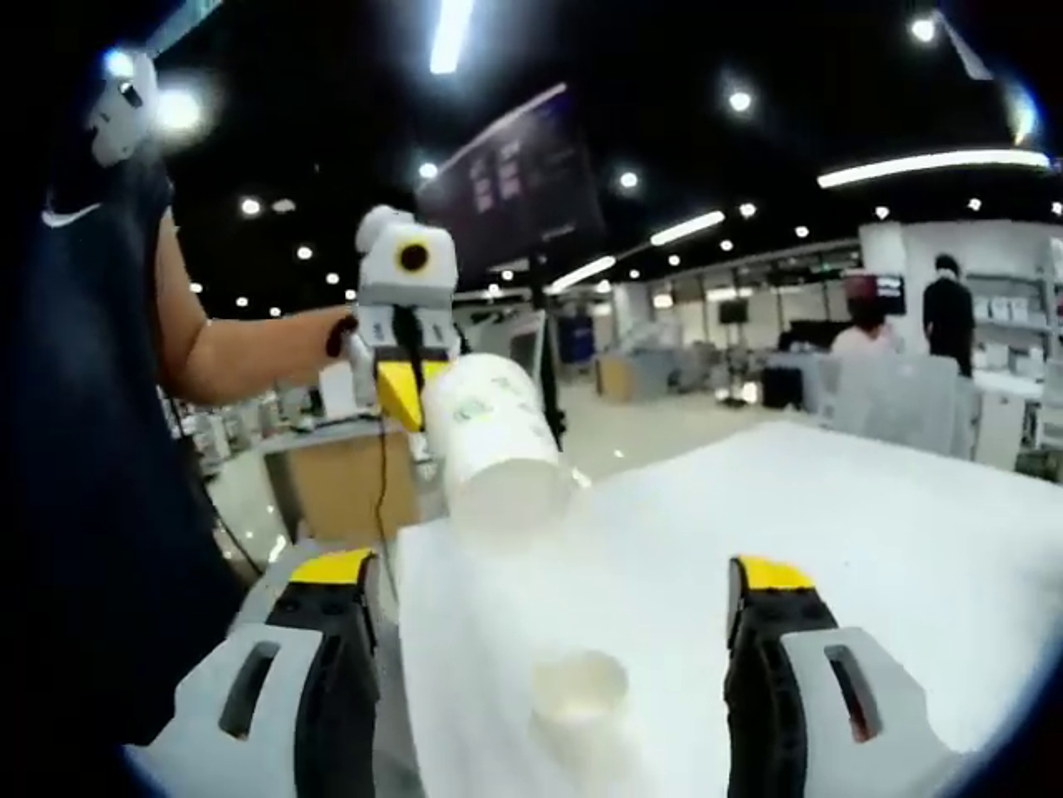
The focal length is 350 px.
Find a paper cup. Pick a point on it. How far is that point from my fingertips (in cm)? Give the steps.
Where the fingertips would meet: at (577, 548), depth ≈ 12.8 cm
Paper cup: at (507, 481), depth ≈ 13.1 cm
Forward = object depth − fingertip depth = 13.1 − 12.8 = 0.3 cm
Right of the fingertips ≈ -2.7 cm
Down from the fingertips ≈ -2.6 cm
Straight-line distance = √(forward² + right² + down²) = √(0.3² + (-2.7)² + (-2.6)²) = 3.8 cm
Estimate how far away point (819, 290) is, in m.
3.902
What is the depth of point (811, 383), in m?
3.286
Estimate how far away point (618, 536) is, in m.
0.558
